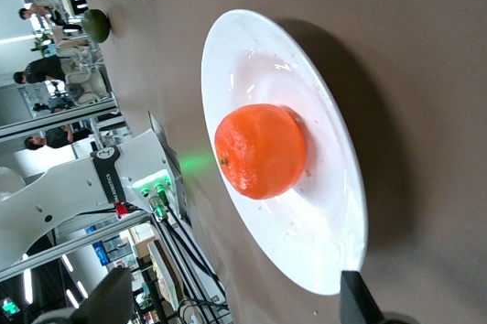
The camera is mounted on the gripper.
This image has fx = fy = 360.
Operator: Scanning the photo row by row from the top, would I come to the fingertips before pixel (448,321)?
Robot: Yes.
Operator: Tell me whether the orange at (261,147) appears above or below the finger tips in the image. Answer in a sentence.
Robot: In the image, the orange at (261,147) is above the finger tips.
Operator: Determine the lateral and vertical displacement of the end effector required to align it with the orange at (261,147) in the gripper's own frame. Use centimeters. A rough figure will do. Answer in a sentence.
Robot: It's 1 centimeter right and 5 centimeters up in the gripper's frame.
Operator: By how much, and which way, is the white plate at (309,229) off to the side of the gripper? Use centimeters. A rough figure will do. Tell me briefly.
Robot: Around 5 centimeters right.
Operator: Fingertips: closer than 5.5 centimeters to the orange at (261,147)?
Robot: No.
